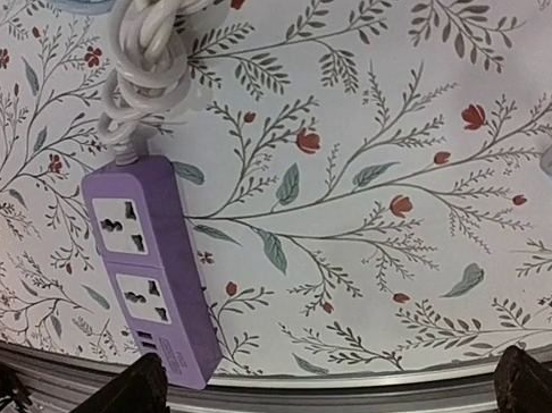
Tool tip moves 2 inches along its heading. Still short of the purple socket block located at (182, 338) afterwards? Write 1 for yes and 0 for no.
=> 1
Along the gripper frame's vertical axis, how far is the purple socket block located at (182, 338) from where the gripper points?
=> down 3.7 inches
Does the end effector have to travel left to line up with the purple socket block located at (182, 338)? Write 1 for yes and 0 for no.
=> 1
